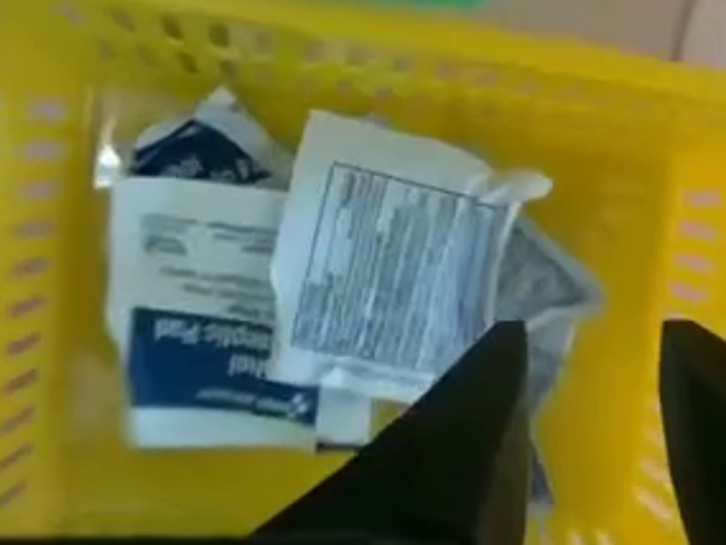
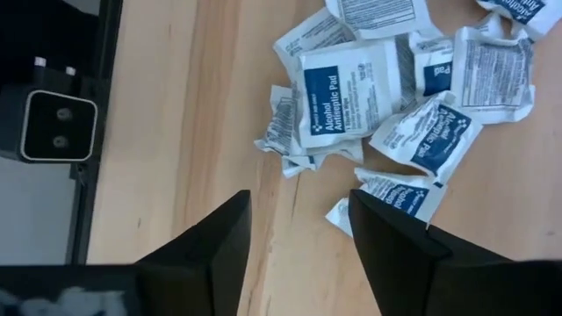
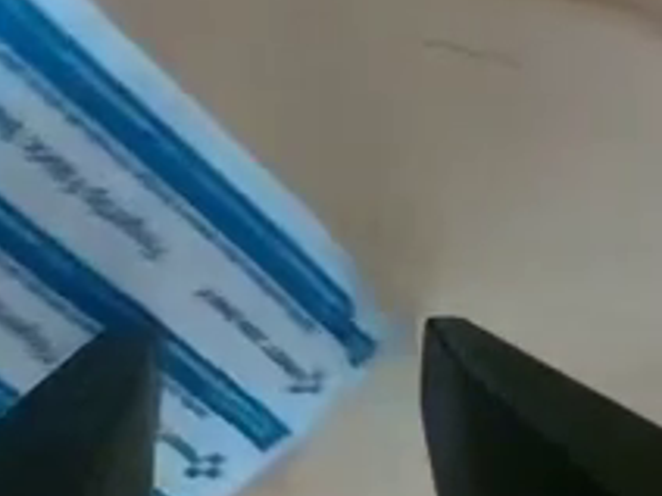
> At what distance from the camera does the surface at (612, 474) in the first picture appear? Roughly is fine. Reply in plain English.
From the lens, the surface at (612, 474) in the first picture is about 19 cm away.
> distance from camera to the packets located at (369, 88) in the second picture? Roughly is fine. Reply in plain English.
From the lens, the packets located at (369, 88) in the second picture is about 16 cm away.
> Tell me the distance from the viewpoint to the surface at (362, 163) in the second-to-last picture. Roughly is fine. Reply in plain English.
Relative to the camera, the surface at (362, 163) in the second-to-last picture sits at a depth of 17 cm.
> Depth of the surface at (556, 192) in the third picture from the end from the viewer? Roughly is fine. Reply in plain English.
The estimated depth of the surface at (556, 192) in the third picture from the end from the camera is 18 cm.
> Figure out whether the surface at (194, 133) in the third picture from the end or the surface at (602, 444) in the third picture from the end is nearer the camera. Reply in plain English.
Between the surface at (602, 444) in the third picture from the end and the surface at (194, 133) in the third picture from the end, the lens is nearest to the surface at (194, 133) in the third picture from the end.
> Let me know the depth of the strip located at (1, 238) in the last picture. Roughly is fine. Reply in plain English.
The z-distance from the camera to the strip located at (1, 238) in the last picture is 10 cm.
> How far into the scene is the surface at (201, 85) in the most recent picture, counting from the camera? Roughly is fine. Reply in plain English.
The image puts the surface at (201, 85) in the most recent picture at a depth of 10 cm.
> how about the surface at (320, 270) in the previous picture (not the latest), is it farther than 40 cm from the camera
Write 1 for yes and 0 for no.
0
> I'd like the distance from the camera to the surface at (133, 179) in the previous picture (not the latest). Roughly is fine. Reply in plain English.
The distance from the camera to the surface at (133, 179) in the previous picture (not the latest) is 22 cm.
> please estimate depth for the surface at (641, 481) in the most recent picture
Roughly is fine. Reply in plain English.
The distance between the camera and the surface at (641, 481) in the most recent picture comes out to 8 cm.
